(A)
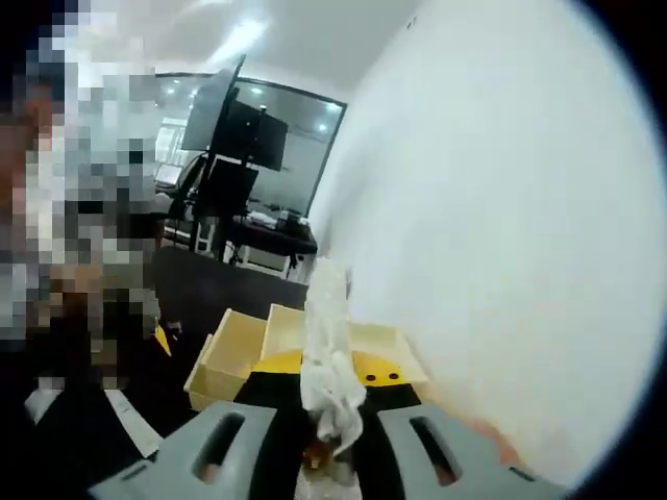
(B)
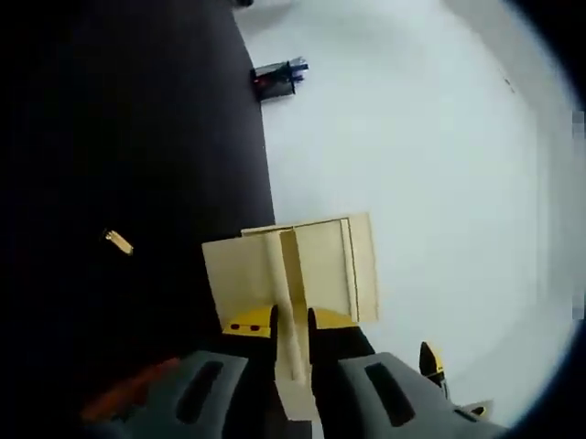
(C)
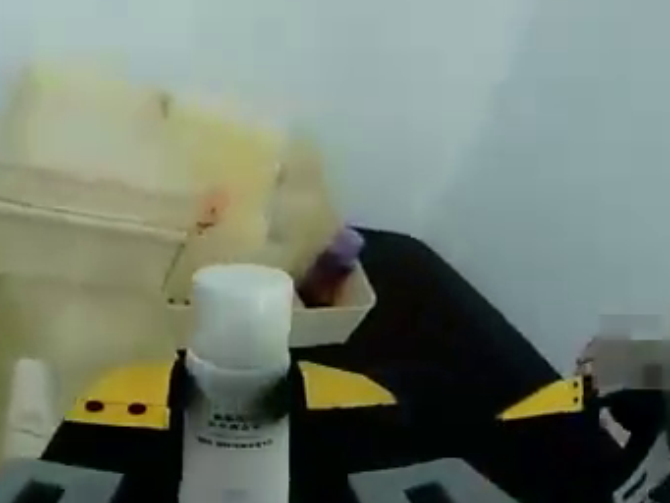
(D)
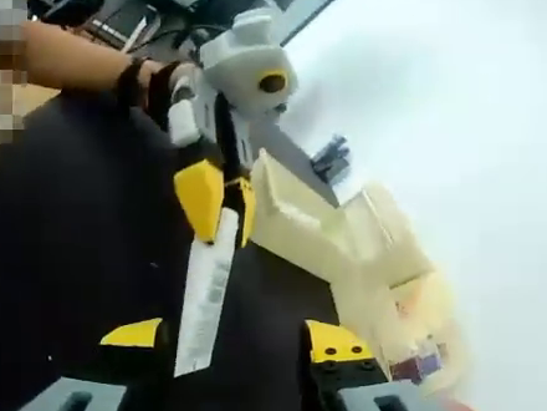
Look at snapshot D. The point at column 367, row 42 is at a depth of 1.18m.
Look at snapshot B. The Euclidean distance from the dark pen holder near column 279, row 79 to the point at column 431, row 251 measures 0.58m.
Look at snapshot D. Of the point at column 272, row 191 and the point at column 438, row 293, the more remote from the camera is the point at column 438, row 293.
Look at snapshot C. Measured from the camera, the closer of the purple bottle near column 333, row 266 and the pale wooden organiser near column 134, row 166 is the pale wooden organiser.
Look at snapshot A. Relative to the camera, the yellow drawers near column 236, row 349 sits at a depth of 0.24m.
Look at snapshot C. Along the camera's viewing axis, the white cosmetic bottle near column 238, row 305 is 0.11m out.
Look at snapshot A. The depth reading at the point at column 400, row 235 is 0.50m.
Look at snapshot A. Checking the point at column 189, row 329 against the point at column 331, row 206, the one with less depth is the point at column 189, row 329.
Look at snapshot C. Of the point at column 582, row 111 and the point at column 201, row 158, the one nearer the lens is the point at column 201, row 158.
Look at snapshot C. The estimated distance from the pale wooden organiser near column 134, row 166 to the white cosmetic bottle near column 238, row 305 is 0.17m.
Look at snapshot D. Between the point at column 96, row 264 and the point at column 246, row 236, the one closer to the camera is the point at column 96, row 264.
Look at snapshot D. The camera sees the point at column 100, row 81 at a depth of 0.23m.
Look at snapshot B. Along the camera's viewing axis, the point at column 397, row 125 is 0.43m out.
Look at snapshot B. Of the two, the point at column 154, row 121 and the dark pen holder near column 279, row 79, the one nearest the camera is the point at column 154, row 121.
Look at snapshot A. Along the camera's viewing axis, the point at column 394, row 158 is 0.64m out.
